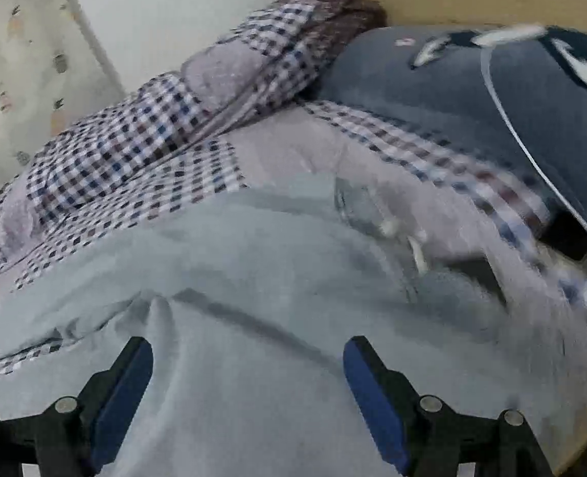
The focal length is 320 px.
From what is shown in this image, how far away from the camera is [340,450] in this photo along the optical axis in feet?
0.595

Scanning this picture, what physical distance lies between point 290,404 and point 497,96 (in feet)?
1.432

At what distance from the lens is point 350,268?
324 millimetres

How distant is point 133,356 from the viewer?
8.7cm

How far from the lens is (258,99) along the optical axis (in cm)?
89.5

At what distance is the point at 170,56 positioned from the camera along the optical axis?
113.2cm

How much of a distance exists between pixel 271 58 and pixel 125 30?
2.496 feet

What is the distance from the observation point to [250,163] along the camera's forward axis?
675 mm

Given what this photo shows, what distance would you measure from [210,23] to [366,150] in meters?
1.043

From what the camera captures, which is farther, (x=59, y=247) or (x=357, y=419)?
(x=59, y=247)

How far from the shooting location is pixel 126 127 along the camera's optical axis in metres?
0.838

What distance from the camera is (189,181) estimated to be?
2.337 feet

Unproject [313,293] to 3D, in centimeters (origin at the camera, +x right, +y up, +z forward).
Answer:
(2.0, -5.4, 31.1)

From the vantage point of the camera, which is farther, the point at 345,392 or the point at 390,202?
the point at 390,202

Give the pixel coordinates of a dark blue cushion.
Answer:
[511, 107]

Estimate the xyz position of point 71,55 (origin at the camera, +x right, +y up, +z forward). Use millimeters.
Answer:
(-957, 860, 989)

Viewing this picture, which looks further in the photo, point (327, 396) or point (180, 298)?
point (180, 298)

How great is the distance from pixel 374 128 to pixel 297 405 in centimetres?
58.4
